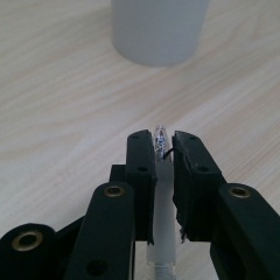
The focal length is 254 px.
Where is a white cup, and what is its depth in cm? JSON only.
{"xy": [158, 29], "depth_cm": 19.8}
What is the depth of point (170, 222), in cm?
9.9
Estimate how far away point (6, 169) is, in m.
0.162
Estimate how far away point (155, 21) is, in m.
0.192
